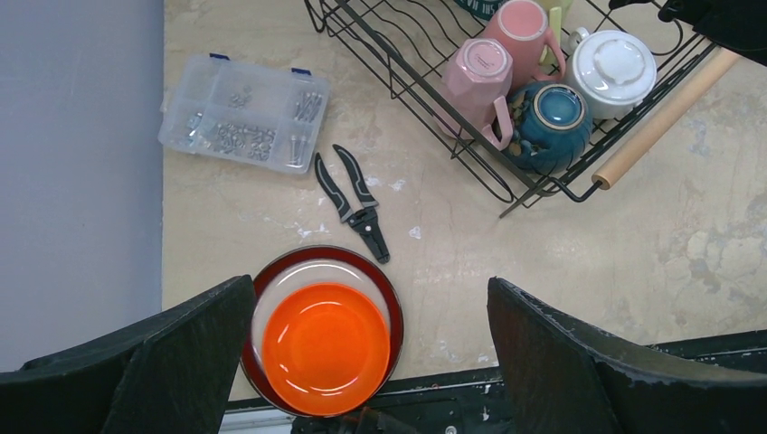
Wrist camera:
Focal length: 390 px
Which way is the pink mug at pixel column 517, row 26 from the fingertips, left or right, and how far in m? Tell me briefly.

For the pink mug at pixel column 517, row 26: 0.155 meters to the right.

What forward advance puts the fingertips level with the pink mug at pixel column 517, row 26 in m? Tell me briefly.

Estimated 0.379 meters.

Looking at this frame, how far are the fingertips from the dark red-rimmed plate at pixel column 315, row 252 in m? Tell me briefly.

Around 0.358 meters to the dark red-rimmed plate at pixel column 315, row 252.

With respect to the gripper, is the orange plate at pixel column 326, row 334 located on the left or on the right? Tell me briefly.

Going by the photo, left.

Where is the teal bowl at pixel column 552, row 119 left-right relative to the gripper fingers, and how far in m? Tell me briefly.

Just about 0.199 meters to the right.

If the hand keeps moving straight where it points, how far until the fingertips are level with the teal bowl at pixel column 552, row 119 in m? Tell me briefly.

0.309 meters more.

